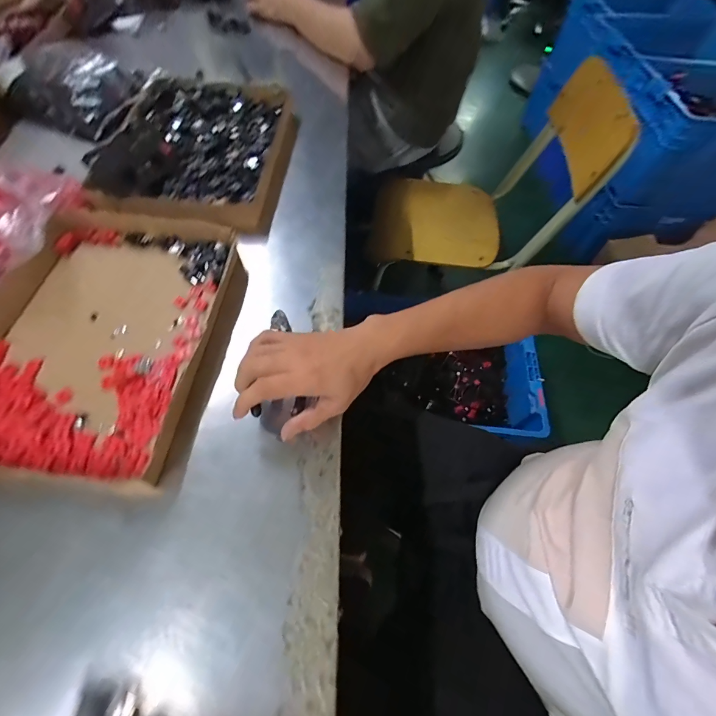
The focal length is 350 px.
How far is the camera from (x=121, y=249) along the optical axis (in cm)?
45.9

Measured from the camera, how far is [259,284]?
1.596 feet

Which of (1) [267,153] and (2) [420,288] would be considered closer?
(1) [267,153]

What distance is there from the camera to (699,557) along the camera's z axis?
201 mm

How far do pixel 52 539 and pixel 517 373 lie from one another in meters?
1.037

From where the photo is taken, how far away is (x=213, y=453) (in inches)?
13.46

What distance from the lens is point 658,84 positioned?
1.217m

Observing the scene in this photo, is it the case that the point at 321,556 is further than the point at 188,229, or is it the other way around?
the point at 188,229

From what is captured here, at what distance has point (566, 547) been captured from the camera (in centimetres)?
31.3

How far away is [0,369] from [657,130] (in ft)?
5.404

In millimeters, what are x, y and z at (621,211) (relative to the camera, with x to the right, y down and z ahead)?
(1049, -582, 1389)

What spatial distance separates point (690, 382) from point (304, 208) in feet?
1.559

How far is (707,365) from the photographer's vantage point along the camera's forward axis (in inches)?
8.83

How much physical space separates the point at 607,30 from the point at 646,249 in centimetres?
95.5

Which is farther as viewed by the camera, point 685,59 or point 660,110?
point 685,59

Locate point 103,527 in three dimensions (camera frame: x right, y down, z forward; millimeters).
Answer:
(-224, 149, 307)

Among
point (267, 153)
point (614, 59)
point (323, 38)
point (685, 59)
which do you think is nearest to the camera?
point (267, 153)

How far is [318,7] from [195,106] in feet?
1.133

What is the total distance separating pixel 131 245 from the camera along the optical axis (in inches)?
18.12

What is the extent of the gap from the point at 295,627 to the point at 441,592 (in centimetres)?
28.6

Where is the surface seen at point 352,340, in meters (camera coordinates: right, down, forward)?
(-0.005, -0.017, 0.336)

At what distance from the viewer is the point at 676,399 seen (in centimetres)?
23.8

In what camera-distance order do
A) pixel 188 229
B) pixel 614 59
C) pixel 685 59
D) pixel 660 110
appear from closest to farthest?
1. pixel 188 229
2. pixel 660 110
3. pixel 685 59
4. pixel 614 59
